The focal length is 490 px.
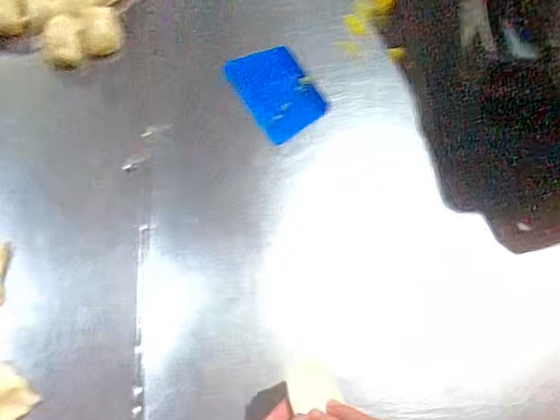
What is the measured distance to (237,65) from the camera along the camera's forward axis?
60.0 centimetres

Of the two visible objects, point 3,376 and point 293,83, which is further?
point 293,83

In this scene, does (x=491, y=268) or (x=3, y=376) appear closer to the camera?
(x=3, y=376)

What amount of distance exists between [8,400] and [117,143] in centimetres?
28.7

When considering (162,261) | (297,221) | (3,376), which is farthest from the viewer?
(297,221)

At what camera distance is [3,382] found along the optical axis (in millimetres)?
450

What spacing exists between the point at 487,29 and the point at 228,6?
0.32m

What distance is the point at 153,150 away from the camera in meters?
0.57

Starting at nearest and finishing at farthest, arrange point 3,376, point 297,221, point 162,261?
point 3,376 → point 162,261 → point 297,221

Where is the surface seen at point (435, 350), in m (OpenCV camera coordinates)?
(0.171, 0.155, 0.543)

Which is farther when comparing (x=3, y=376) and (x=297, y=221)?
(x=297, y=221)

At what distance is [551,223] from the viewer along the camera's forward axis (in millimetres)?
533

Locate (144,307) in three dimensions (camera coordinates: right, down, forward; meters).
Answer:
(-0.139, 0.100, 0.503)

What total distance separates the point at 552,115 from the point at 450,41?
0.521ft

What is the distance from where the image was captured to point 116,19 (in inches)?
24.42

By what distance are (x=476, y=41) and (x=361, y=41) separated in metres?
0.14

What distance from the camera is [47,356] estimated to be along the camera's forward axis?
468 millimetres

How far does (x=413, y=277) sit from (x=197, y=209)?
0.26 m

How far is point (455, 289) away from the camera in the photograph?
56.0 cm

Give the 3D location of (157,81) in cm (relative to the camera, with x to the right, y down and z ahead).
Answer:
(-14.9, -15.5, 59.5)

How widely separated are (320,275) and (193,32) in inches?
13.36

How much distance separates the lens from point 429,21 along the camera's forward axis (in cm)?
61.3

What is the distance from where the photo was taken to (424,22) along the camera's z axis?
618mm
